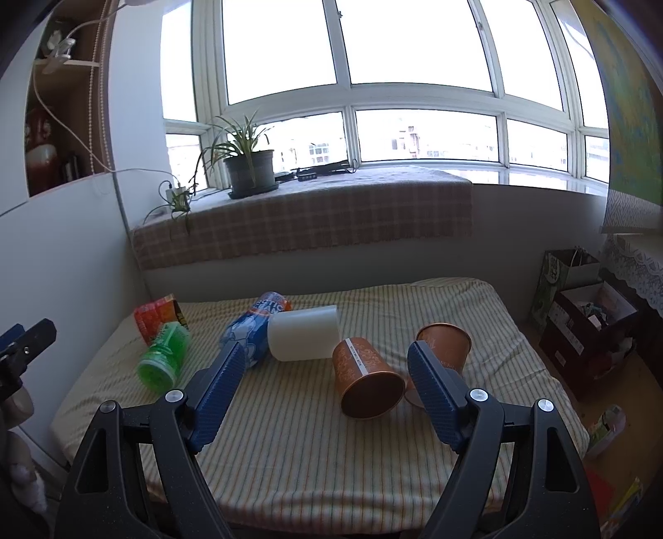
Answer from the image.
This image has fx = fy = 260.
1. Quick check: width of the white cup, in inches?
3.7 in
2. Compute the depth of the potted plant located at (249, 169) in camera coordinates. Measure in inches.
23.4 in
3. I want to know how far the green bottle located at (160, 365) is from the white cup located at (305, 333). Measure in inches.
8.4 in
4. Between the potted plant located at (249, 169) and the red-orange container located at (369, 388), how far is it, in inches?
22.6 in
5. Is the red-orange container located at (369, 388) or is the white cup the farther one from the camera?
the white cup
